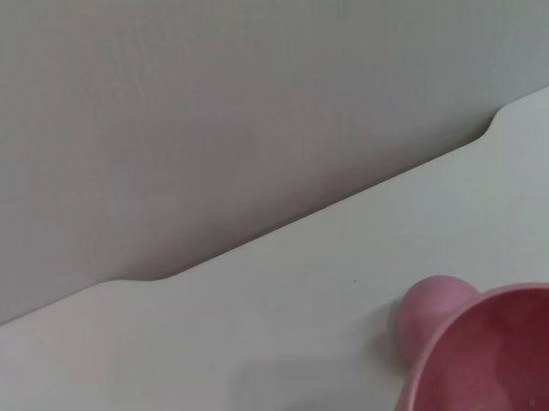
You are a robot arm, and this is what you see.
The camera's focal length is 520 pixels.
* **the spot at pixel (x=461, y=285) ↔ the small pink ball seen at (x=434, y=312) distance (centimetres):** 2.9
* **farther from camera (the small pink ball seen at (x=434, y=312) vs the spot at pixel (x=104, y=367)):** spot at pixel (x=104, y=367)
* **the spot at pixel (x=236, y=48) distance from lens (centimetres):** 32.7
